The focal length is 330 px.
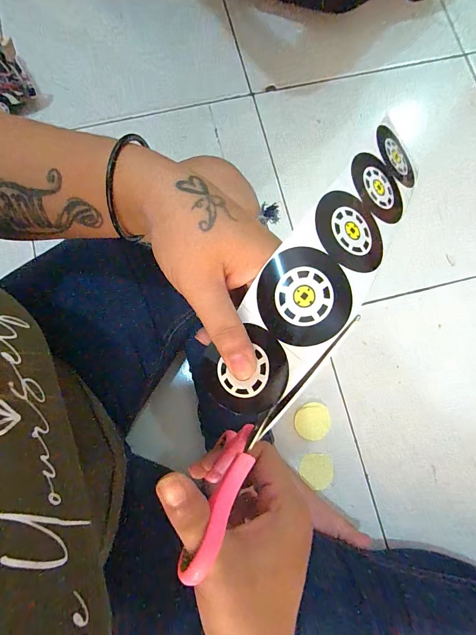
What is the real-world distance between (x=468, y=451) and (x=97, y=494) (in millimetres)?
494

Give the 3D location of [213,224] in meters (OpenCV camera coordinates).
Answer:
(-0.012, -0.044, 0.155)

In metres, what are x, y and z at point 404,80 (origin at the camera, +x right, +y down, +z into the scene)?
(0.296, -0.422, 0.584)

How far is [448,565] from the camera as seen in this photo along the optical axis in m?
0.397

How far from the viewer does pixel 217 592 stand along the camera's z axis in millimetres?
151

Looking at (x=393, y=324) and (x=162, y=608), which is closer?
(x=162, y=608)

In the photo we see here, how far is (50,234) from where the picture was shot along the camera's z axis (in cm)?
24.0

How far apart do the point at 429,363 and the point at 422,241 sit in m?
0.193

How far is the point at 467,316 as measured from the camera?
507 millimetres

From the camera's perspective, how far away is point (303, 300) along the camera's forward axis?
160 millimetres

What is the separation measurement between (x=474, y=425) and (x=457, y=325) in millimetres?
147

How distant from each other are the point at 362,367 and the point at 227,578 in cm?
39.4

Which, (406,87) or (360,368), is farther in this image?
(406,87)

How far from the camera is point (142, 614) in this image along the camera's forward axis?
0.966 feet

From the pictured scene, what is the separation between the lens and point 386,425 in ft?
1.568

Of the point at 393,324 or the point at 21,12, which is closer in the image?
the point at 393,324

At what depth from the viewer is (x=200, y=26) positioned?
2.193 ft

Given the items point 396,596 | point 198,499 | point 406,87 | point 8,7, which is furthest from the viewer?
point 8,7

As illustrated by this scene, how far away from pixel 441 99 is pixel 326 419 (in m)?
0.597

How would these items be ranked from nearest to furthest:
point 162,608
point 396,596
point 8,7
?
point 162,608 < point 396,596 < point 8,7

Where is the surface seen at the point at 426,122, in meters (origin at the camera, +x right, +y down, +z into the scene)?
(0.331, -0.343, 0.576)

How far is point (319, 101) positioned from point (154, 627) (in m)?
0.759

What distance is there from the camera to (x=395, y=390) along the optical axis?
488mm
